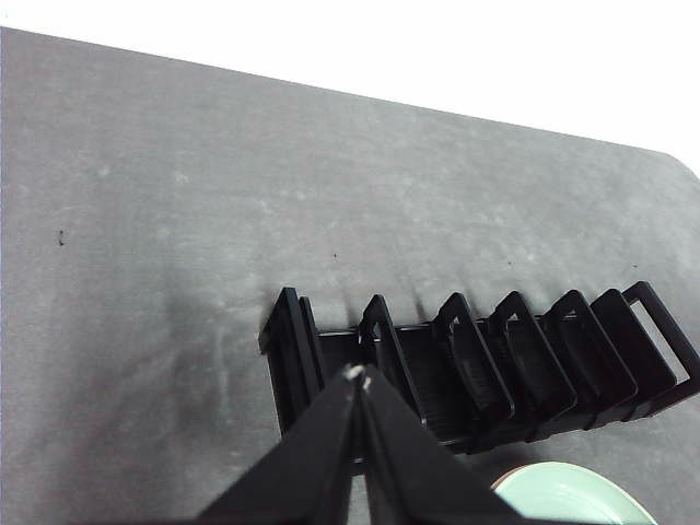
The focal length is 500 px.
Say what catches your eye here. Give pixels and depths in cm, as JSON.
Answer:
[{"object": "rack", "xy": [481, 362], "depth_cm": 39.1}]

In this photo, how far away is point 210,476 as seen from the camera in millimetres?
334

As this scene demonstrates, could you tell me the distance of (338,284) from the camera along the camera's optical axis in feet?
1.564

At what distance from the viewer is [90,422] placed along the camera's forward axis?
1.074ft

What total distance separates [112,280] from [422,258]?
0.999ft

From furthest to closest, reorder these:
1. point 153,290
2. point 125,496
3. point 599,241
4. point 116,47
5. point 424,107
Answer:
1. point 424,107
2. point 599,241
3. point 116,47
4. point 153,290
5. point 125,496

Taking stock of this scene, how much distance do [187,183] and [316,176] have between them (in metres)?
0.144

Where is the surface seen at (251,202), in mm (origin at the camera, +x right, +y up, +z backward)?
(-109, 61, -503)

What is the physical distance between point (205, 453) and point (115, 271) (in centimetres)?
16.4

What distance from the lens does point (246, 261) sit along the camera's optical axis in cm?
45.4

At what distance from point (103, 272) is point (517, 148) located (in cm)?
62.3

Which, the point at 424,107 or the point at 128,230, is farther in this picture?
the point at 424,107

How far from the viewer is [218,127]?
556 millimetres

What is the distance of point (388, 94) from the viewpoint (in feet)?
2.373

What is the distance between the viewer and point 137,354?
1.201 ft

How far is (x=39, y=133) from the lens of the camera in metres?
0.460

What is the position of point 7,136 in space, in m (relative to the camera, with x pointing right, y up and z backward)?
(-0.314, 0.114, -0.445)

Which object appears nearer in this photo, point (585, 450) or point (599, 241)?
point (585, 450)
